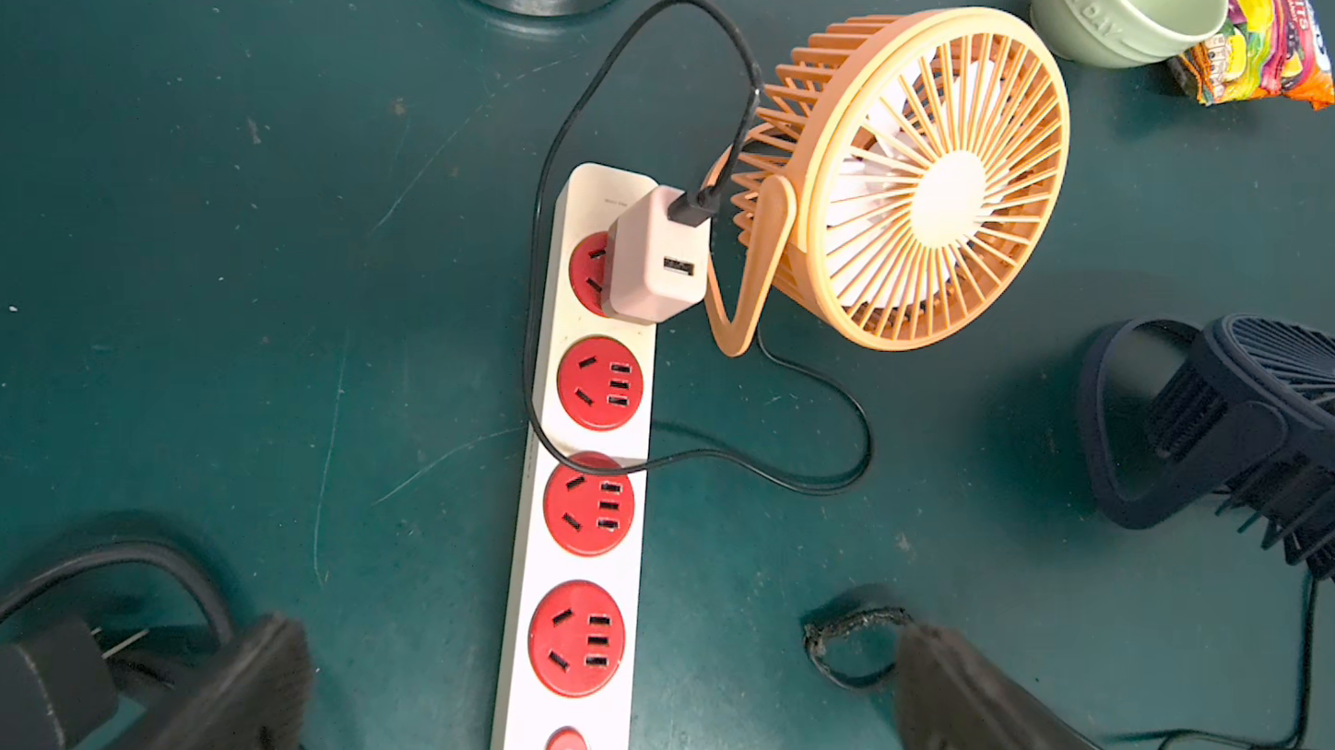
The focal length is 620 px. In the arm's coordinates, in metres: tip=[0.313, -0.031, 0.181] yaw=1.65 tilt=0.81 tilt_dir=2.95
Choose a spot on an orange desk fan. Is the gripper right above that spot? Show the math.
Orange desk fan: at (903, 155)
Spot straight below the gripper: (489, 566)
Offset right in the picture: about 0.134 m
Offset up in the picture: about 0.139 m
Picture right, in the arm's axes = (cos(yaw), sin(yaw)) = (cos(1.65), sin(1.65)) = (-0.079, 0.997)
Picture up, in the arm's axes = (-sin(yaw), cos(yaw)) = (-0.997, -0.079)
Move = offset right * picture right + offset up * picture up = 0.134 * (-0.079, 0.997) + 0.139 * (-0.997, -0.079) = (-0.149, 0.123) m
New position = tip + move = (0.313, -0.031) + (-0.149, 0.123) = (0.164, 0.092) m
Distance to move = sqrt((-0.149)^2 + 0.123^2) = 0.193 m
Lined up (within 0.02 m)? 0.193 >= 0.02, so no
